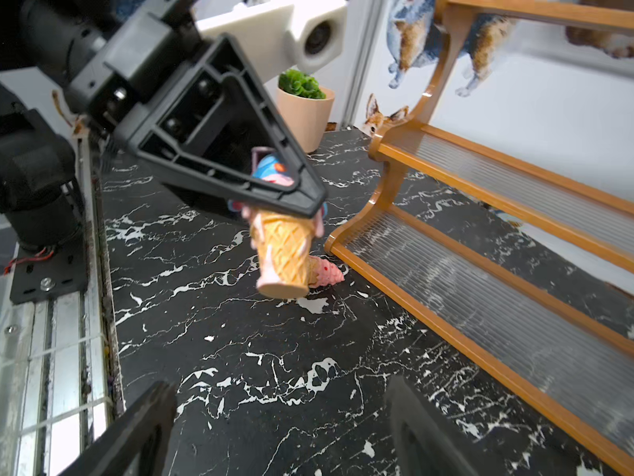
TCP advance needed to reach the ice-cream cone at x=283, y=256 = 3 cm
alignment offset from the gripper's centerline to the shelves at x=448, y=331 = Right: 19 cm and down: 14 cm
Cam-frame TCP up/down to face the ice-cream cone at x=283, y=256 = Up
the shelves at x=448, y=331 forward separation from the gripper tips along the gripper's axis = 17 cm
